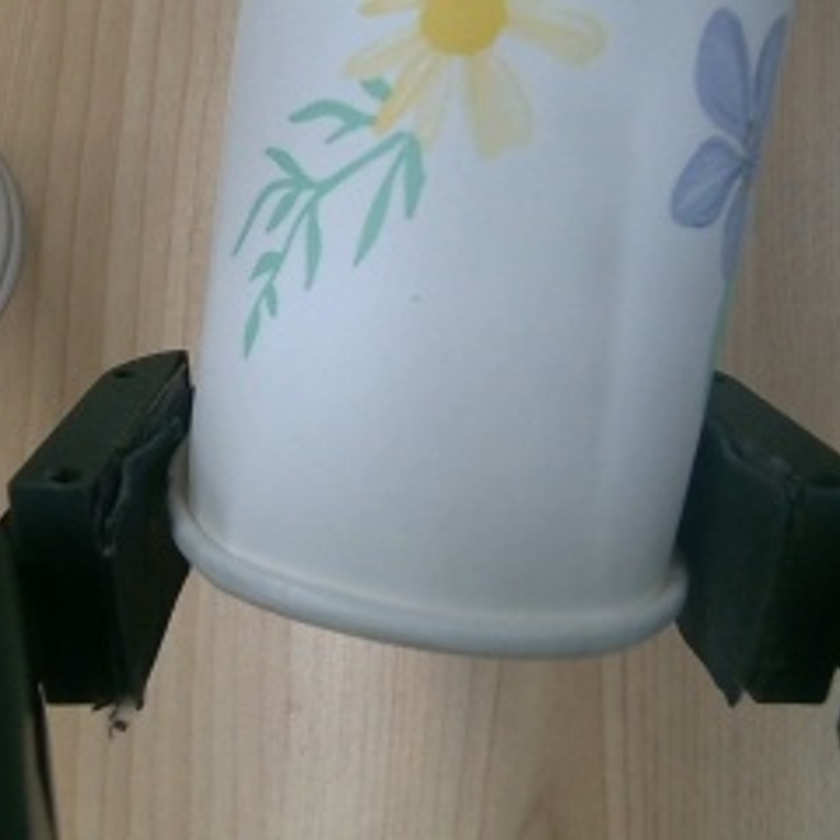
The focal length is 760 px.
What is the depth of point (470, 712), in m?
0.157
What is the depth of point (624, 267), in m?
0.064
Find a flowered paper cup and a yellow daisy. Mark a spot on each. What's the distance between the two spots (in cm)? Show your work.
Flowered paper cup: pixel (495, 148), depth ≈ 6.1 cm
Yellow daisy: pixel (439, 57), depth ≈ 6.1 cm
Difference across the image ≈ 0.8 cm
Depth difference = 6.1 - 6.1 = 0.0 cm
Straight-line distance = √(difference across the image² + depth difference²) = √(0.8² + 0.0²) = 0.8 cm
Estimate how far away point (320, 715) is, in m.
0.165
